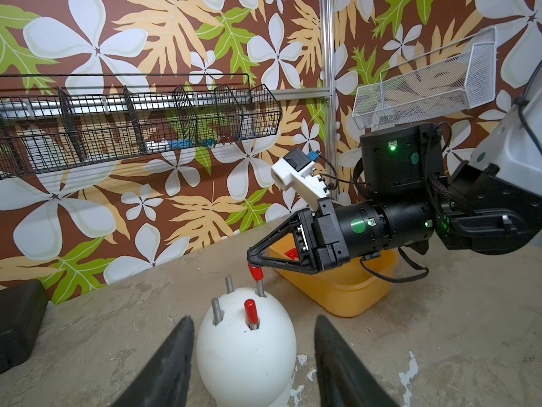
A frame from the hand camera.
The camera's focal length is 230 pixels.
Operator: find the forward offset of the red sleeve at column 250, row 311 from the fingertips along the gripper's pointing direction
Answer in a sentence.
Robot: The approach-axis offset between the TCP and the red sleeve at column 250, row 311 is 95 millimetres.
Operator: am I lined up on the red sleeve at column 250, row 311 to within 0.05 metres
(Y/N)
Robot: N
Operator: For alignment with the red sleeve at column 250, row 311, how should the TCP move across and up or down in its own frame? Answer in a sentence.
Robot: To center the red sleeve at column 250, row 311 on the tool axis, the gripper moves 5 millimetres to the left and 109 millimetres down.
